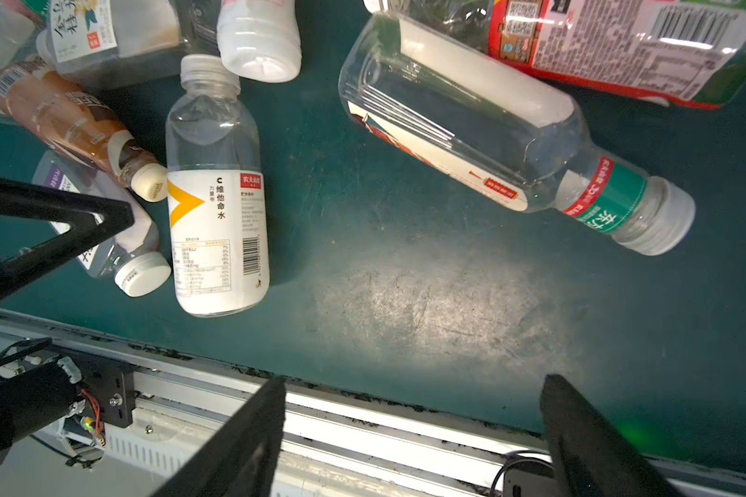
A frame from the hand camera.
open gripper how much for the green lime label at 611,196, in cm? about 2.7 cm
